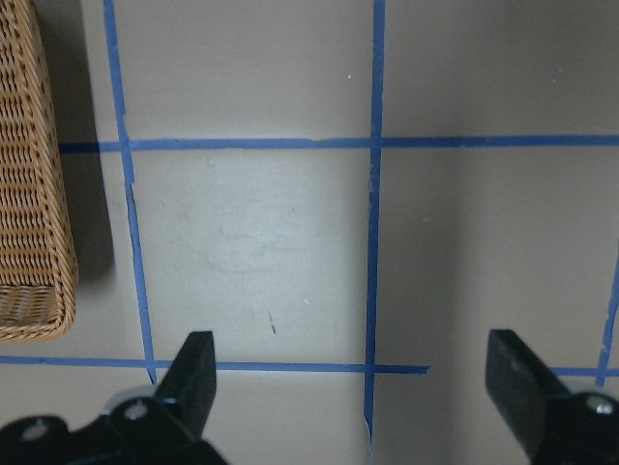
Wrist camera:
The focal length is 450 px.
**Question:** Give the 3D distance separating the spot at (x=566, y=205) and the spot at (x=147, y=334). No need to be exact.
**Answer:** 438mm

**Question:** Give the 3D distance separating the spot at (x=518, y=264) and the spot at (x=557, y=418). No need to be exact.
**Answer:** 366mm

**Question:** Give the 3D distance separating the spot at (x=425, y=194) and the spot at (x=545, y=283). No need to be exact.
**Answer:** 150mm

